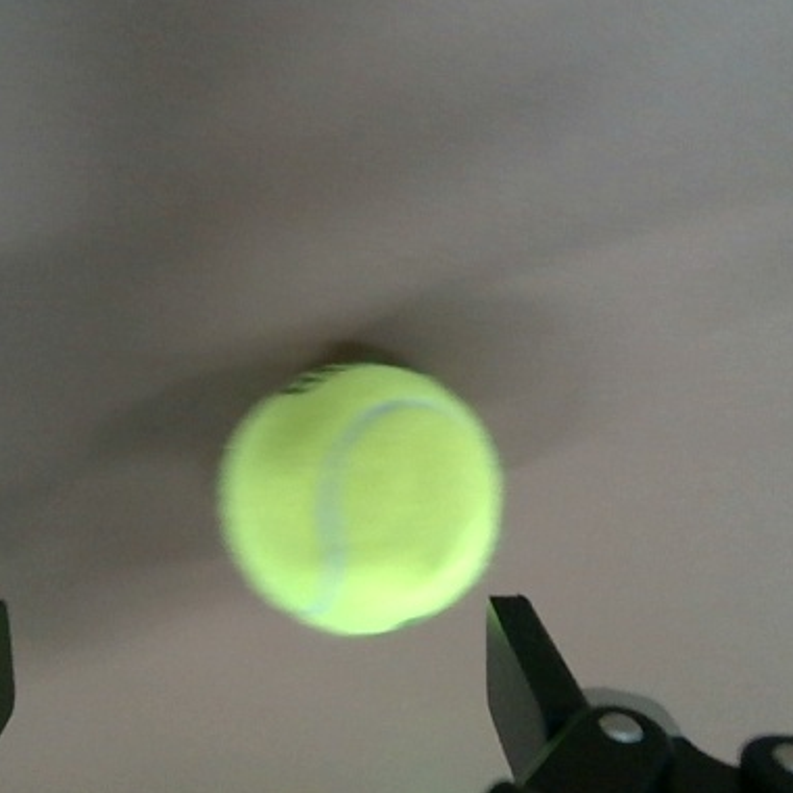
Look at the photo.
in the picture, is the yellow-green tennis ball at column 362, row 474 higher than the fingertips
Yes

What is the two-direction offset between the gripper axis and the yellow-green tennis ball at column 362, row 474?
2.4 centimeters right, then 2.2 centimeters up

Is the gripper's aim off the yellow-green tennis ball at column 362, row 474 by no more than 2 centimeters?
No

